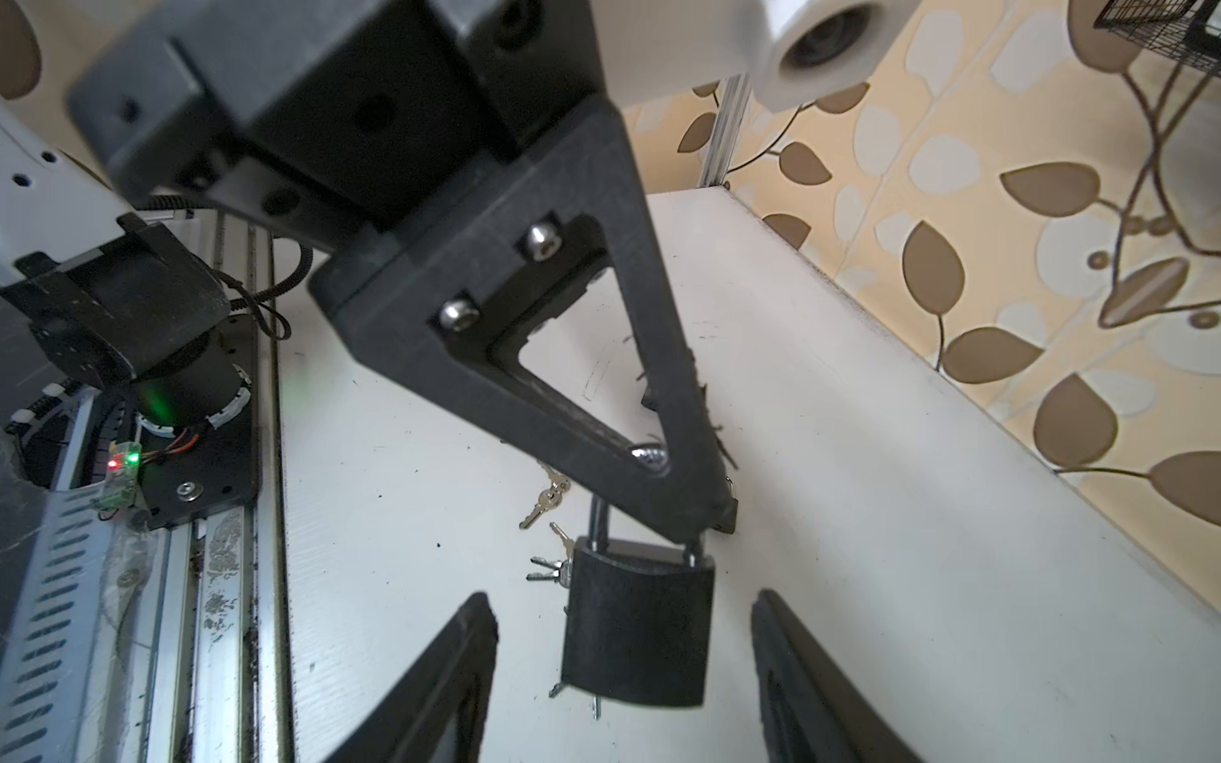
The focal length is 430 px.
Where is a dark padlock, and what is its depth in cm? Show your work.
Location: (638, 629)
Endpoints: (569, 595), (711, 610)
Size in the image = √((711 − 569)² + (610 − 595)²) = 143 px
True size ≈ 3.0 cm
Distance = focal length × true size ÷ size in the image = 430 × 3.0 ÷ 143 = 9.0 cm
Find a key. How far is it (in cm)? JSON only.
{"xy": [544, 507], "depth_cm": 35.5}
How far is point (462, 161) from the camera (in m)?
0.08
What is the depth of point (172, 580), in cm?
28.2
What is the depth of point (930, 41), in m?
0.51
